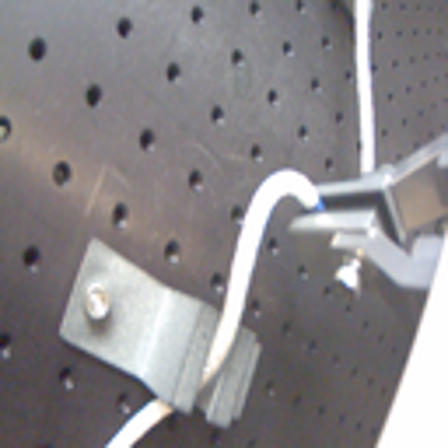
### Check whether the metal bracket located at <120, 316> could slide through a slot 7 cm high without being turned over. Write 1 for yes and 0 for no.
1

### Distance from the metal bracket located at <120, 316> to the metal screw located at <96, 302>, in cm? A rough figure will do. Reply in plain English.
Roughly 1 cm in a straight line.

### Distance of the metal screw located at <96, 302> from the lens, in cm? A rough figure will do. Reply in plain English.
The metal screw located at <96, 302> sits about 12 cm away.

